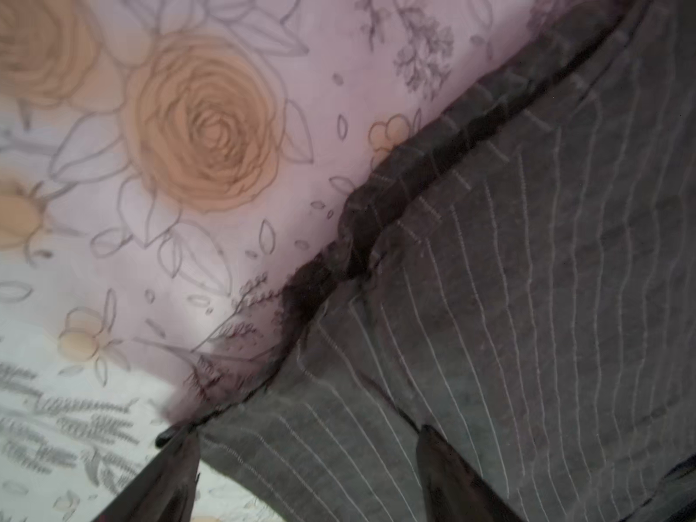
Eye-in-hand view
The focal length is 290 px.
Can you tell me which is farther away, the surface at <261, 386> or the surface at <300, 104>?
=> That's the surface at <261, 386>.
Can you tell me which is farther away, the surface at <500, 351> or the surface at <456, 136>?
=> That's the surface at <500, 351>.
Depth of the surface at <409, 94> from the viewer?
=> Approximately 8.9 centimeters.
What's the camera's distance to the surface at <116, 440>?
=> Close to 9.0 centimeters.
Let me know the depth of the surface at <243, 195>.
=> Approximately 8.1 centimeters.
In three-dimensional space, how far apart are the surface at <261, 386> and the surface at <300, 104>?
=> Roughly 8.6 centimeters.
